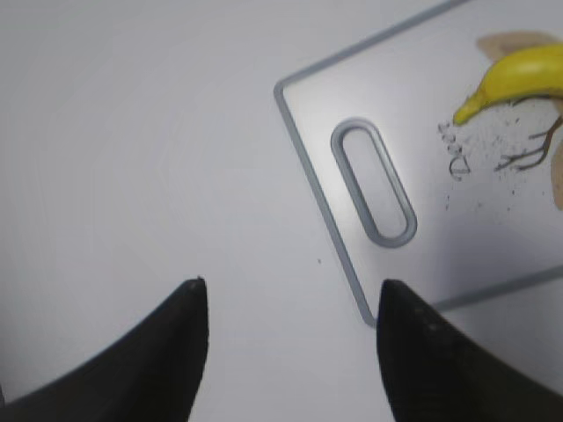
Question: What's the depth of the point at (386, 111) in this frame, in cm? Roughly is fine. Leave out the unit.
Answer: 34

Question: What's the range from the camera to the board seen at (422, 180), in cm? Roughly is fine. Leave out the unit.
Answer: 33

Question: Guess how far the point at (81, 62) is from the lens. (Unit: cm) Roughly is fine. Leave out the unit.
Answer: 43

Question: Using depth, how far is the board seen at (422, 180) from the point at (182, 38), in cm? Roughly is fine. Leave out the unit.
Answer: 25

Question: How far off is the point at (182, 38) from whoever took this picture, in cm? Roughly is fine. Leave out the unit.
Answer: 40

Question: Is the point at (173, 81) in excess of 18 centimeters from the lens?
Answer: Yes.

